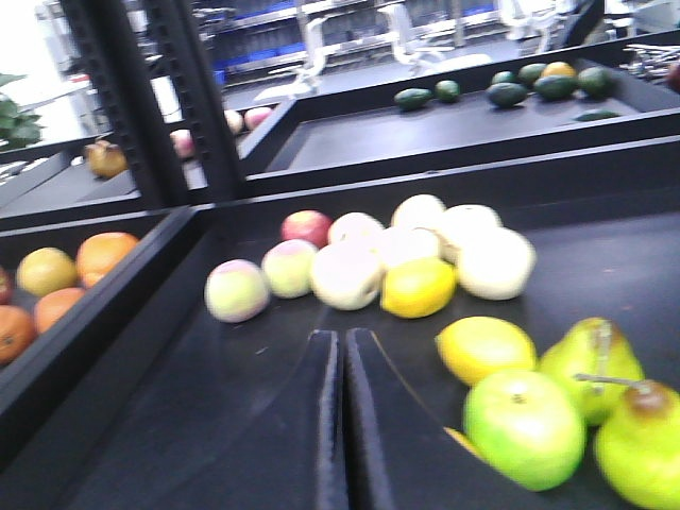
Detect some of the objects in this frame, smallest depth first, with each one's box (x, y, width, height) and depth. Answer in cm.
1. green pear: [594, 377, 86, 133], 33.2 cm
2. green apple: [463, 369, 123, 122], 35.4 cm
3. green pear: [539, 317, 105, 109], 39.3 cm
4. yellow lemon: [436, 317, 102, 69], 45.2 cm
5. yellow lemon: [380, 257, 76, 62], 57.3 cm
6. green apple: [310, 240, 74, 70], 60.8 cm
7. green apple: [204, 259, 66, 64], 64.5 cm
8. orange fruit: [34, 287, 51, 47], 66.3 cm
9. green apple: [261, 239, 57, 60], 67.1 cm
10. red apple: [280, 209, 53, 40], 75.0 cm
11. orange fruit: [75, 232, 64, 56], 77.6 cm
12. yellow lemon: [16, 248, 62, 50], 80.0 cm
13. green avocado: [533, 74, 45, 27], 126.7 cm
14. green avocado: [486, 82, 42, 26], 128.1 cm
15. yellow lemon: [541, 62, 36, 16], 131.3 cm
16. green avocado: [435, 80, 25, 23], 144.3 cm
17. green avocado: [394, 88, 40, 24], 145.4 cm

